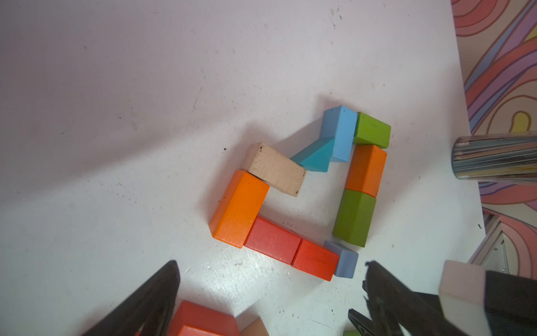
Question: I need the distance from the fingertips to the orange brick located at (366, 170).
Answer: 19.3 cm.

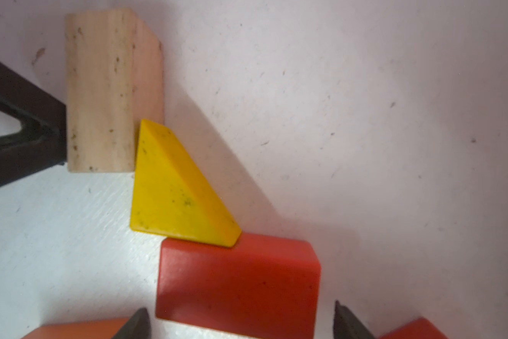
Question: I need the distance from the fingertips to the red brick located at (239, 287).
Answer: 1.2 cm.

